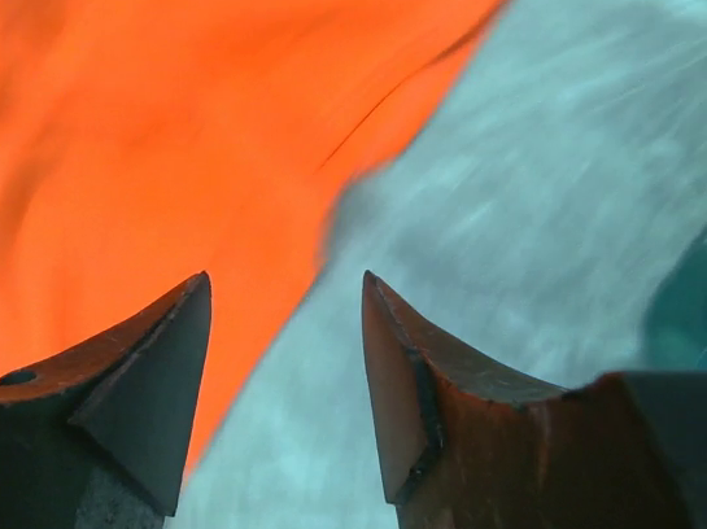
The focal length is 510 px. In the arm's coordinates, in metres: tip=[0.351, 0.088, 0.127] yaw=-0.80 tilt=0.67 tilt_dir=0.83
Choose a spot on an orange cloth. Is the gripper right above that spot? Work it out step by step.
Orange cloth: pixel (129, 104)
Spot straight below the gripper: (305, 212)
Offset right in the image ≈ -0.088 m
Offset up in the image ≈ 0.056 m
Image right, in the arm's axes = (cos(yaw), sin(yaw)) = (cos(-0.80), sin(-0.80)) = (0.697, -0.717)
Image up, in the arm's axes = (-sin(yaw), cos(yaw)) = (0.717, 0.697)
Move = offset right * image right + offset up * image up = -0.088 * (0.697, -0.717) + 0.056 * (0.717, 0.697) = (-0.021, 0.102) m
New position = tip + move = (0.351, 0.088) + (-0.021, 0.102) = (0.330, 0.190) m
Distance to move = sqrt((-0.021)^2 + 0.102^2) = 0.104 m
Lined up (within 0.02 m)? 0.104 >= 0.02, so no
